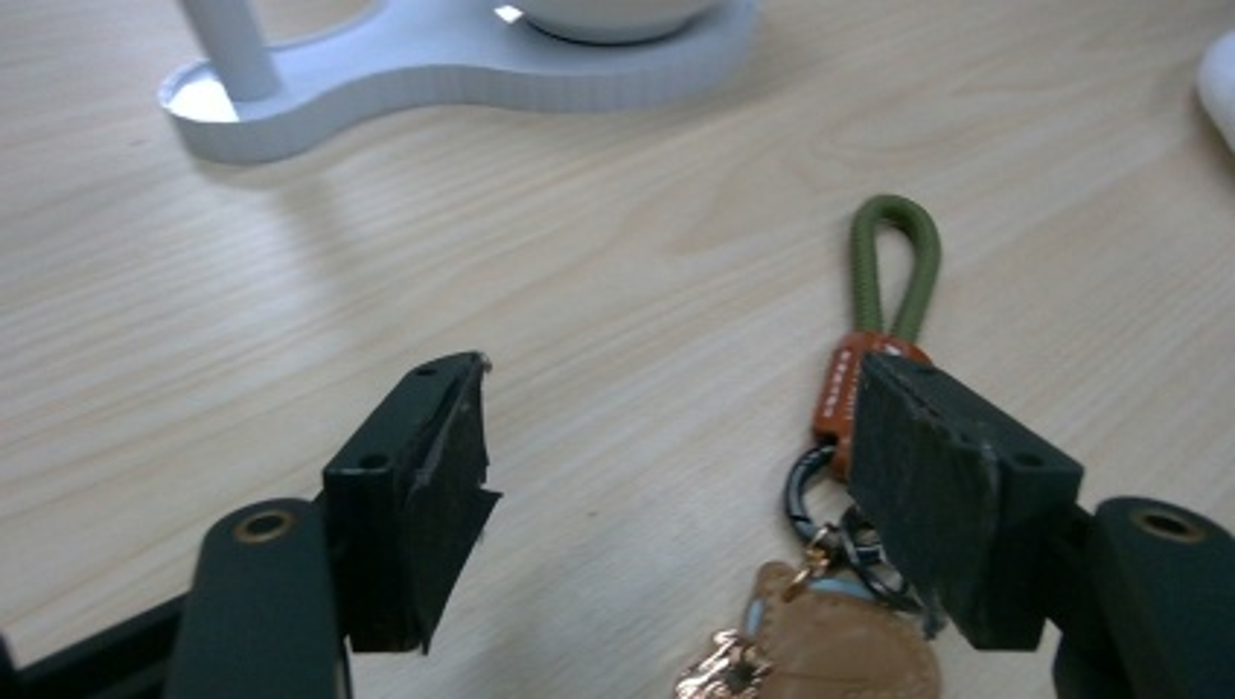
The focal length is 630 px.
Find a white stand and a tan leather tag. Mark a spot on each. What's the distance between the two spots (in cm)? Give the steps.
White stand: pixel (254, 103), depth ≈ 21.7 cm
Tan leather tag: pixel (846, 650), depth ≈ 11.2 cm
Difference across the image ≈ 21.7 cm
Depth difference = 21.7 - 11.2 = 10.5 cm
Distance = √(difference across the image² + depth difference²) = √(21.7² + 10.5²) = 24.1 cm
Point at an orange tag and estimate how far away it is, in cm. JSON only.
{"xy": [837, 400], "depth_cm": 14.4}
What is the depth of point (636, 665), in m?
0.12
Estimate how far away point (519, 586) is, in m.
0.12
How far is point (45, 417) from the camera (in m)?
0.15
